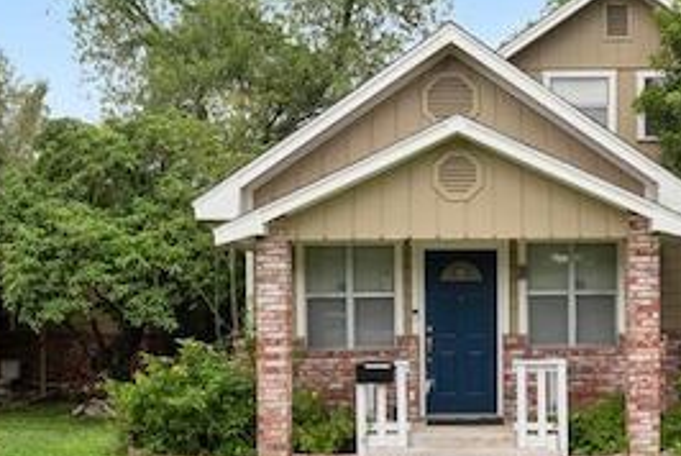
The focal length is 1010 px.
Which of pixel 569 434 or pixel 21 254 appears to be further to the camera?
pixel 21 254

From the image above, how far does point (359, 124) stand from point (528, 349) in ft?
11.1

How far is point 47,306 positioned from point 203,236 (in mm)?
2414

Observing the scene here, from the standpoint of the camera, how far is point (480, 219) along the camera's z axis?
32.6 ft

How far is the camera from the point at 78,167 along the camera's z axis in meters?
16.2

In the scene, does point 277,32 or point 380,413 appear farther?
point 277,32

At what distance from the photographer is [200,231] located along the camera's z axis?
15602 mm

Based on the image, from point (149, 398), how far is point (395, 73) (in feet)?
15.2

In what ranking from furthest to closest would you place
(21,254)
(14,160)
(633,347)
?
(14,160) > (21,254) > (633,347)

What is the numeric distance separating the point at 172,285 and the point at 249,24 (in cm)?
886

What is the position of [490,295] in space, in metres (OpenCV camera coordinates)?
(1.80, 0.81, 12.01)

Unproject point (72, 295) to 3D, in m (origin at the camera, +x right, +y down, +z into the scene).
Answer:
(-3.73, 0.99, 14.77)

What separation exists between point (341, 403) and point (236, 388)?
1.39 m

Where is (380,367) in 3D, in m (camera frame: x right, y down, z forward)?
(0.42, 1.46, 10.53)

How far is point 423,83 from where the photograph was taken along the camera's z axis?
12379 mm

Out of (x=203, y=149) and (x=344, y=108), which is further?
(x=203, y=149)

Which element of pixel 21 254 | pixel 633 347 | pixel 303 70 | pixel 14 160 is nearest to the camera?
pixel 633 347

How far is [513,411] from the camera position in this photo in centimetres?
1162

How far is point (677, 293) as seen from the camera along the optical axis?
42.0 feet

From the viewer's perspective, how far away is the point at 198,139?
1684 cm

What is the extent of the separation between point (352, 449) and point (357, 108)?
398 centimetres

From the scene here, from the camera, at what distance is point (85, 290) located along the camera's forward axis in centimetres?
1511

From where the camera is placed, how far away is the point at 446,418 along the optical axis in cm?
1180
